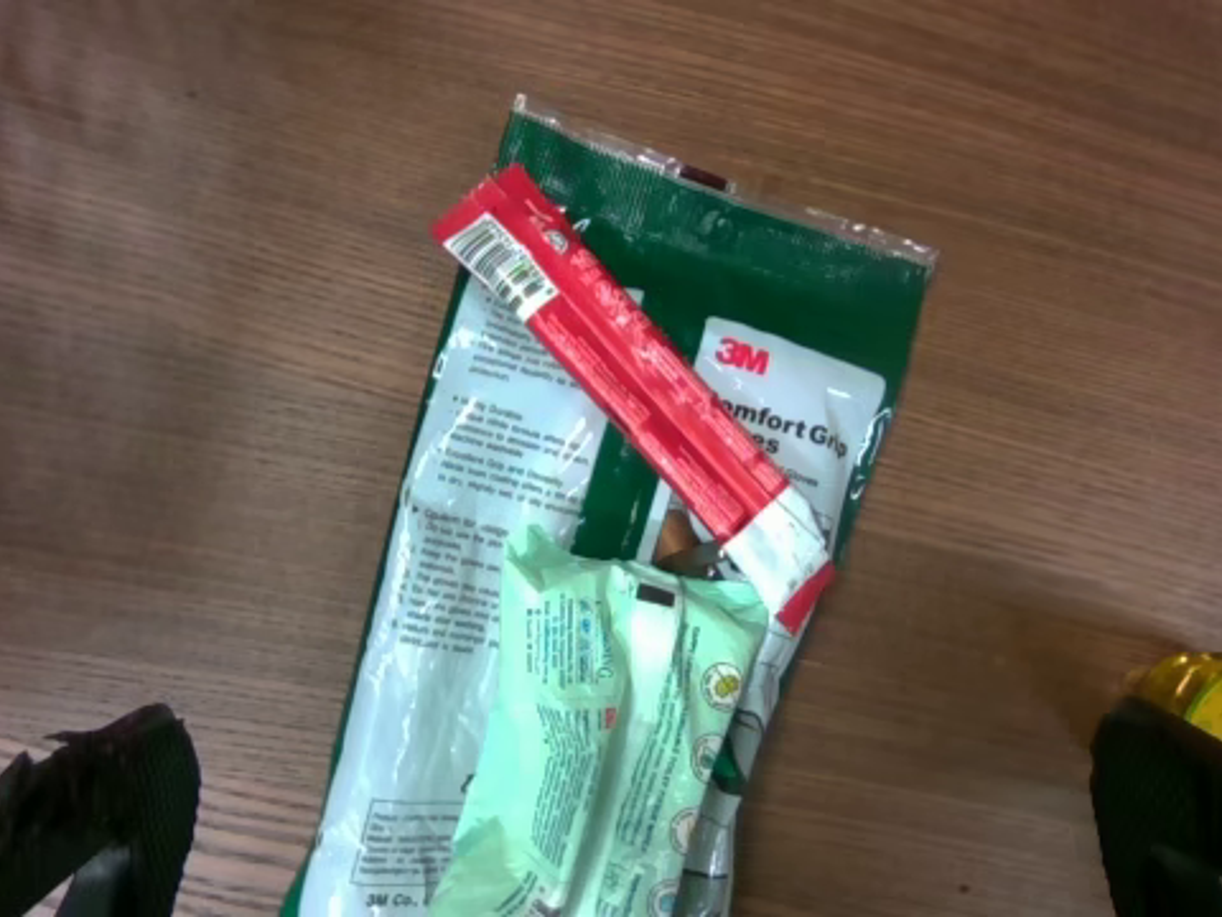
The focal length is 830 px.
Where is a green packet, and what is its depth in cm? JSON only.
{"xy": [630, 640], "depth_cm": 22.0}
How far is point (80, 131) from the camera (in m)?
0.240
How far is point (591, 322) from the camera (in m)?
0.234
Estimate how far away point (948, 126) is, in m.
0.274
